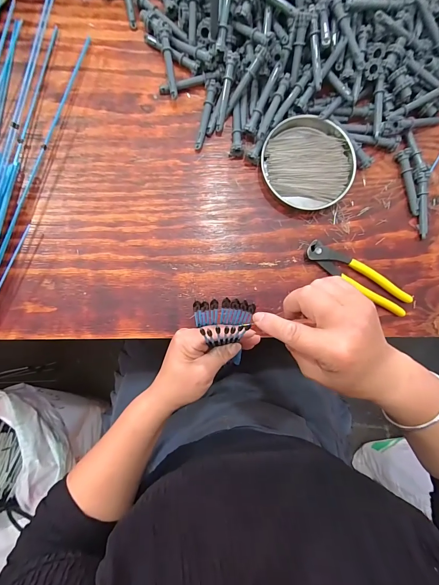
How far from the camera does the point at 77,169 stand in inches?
16.30

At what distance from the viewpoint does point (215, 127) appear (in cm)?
43.2

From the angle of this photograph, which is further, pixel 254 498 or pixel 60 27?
pixel 60 27

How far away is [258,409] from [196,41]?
56.8 centimetres

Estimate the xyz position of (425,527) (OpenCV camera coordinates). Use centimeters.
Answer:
(15.8, 18.0, 22.3)

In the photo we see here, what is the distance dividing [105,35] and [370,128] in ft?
1.348

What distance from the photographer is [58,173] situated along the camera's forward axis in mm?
416

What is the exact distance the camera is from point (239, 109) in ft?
1.427

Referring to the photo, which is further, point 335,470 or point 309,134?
point 309,134

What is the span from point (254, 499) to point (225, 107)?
471mm

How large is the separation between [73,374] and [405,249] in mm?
1085

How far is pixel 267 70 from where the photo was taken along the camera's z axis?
42.1 cm

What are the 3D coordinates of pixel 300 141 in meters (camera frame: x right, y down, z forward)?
(0.117, -0.217, 0.433)

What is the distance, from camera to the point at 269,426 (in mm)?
449

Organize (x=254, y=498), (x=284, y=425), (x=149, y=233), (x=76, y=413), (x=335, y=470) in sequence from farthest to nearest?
(x=76, y=413)
(x=284, y=425)
(x=149, y=233)
(x=335, y=470)
(x=254, y=498)

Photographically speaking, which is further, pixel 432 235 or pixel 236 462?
pixel 432 235

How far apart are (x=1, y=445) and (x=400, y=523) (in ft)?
3.179

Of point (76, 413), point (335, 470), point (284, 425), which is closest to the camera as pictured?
point (335, 470)

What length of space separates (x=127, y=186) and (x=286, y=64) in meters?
0.281

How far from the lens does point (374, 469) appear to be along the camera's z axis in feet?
3.407

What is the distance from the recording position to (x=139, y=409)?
1.002 feet

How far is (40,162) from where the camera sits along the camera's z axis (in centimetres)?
40.9

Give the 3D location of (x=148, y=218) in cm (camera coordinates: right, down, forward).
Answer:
(-9.9, -10.3, 41.8)
